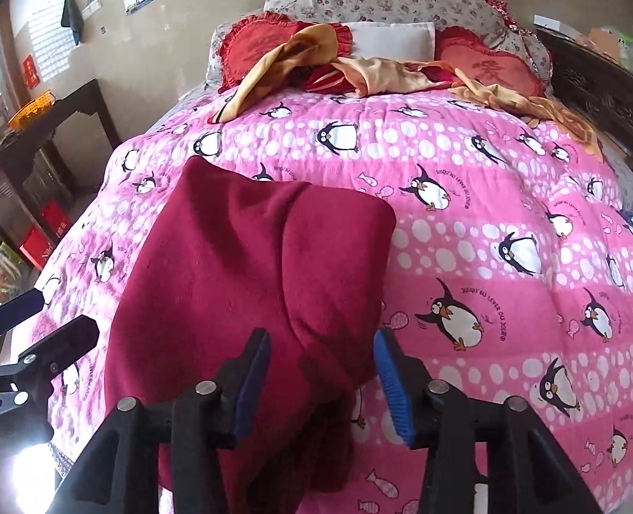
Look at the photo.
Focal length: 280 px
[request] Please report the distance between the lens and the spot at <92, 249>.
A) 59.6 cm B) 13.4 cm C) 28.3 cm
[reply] C
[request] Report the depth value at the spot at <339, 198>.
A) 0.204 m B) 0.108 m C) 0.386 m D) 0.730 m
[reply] A
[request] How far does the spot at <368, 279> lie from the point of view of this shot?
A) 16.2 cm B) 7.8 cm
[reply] A
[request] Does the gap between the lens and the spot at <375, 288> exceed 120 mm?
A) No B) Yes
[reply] B
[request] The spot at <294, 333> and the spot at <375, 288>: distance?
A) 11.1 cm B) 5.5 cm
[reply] B
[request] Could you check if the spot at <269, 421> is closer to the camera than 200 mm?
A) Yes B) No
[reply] A
